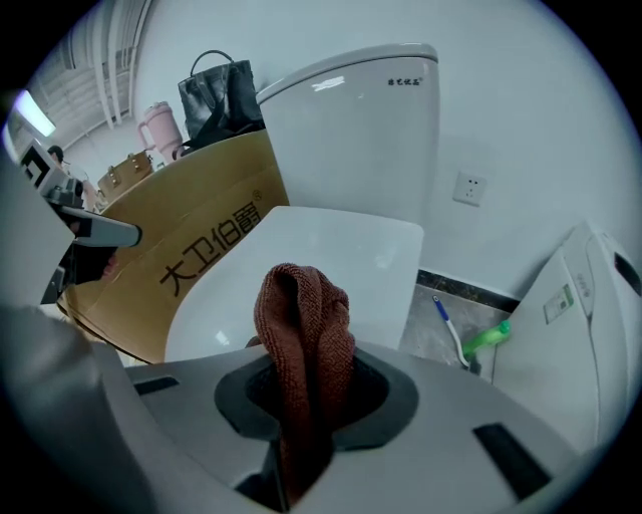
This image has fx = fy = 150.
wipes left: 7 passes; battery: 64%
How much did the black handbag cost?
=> The photo can't tell me what the handbag cost.
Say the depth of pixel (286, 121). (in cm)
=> 24.7
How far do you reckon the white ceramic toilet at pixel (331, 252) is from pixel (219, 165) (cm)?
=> 36.7
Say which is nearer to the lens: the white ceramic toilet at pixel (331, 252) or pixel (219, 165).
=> white ceramic toilet at pixel (331, 252)
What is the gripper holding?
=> It is holding a reddish-brown cloth.
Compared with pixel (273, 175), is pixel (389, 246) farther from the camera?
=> no
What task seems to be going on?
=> Wiping the toilet with a cloth
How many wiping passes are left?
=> 7 passes
